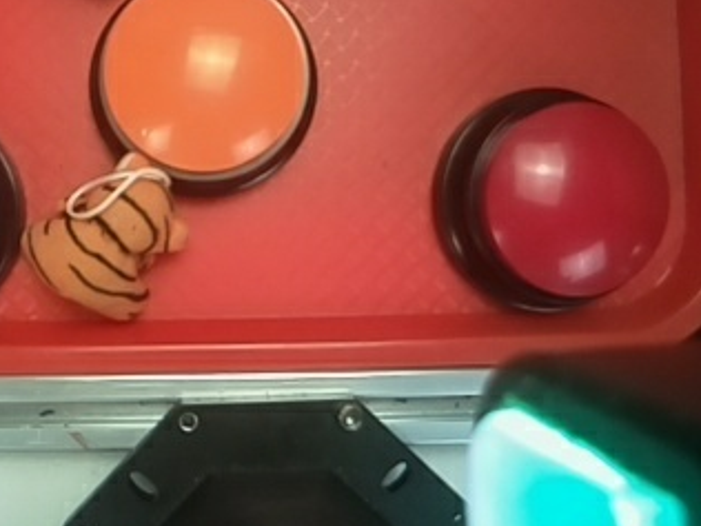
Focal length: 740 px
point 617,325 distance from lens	315 mm
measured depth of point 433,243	310 mm
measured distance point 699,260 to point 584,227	76 mm
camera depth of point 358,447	286 mm
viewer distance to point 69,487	281 mm
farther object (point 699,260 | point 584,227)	point 699,260
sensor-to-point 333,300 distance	303 mm
